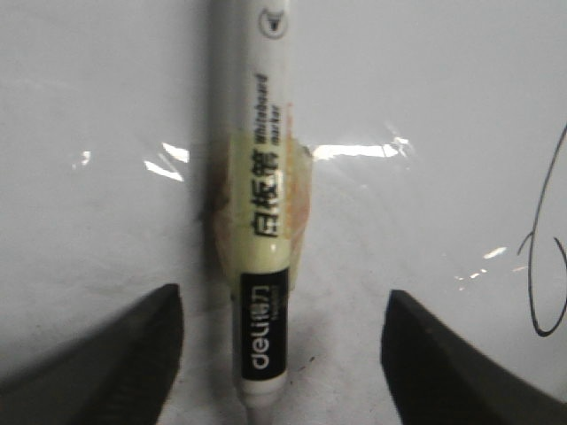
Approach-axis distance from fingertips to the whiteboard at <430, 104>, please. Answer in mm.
approximately 50 mm
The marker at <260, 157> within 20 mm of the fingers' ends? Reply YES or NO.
NO
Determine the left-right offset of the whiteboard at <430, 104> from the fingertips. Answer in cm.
right by 5.0 cm
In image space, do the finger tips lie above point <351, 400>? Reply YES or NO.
YES
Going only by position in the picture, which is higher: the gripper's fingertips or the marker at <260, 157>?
the marker at <260, 157>
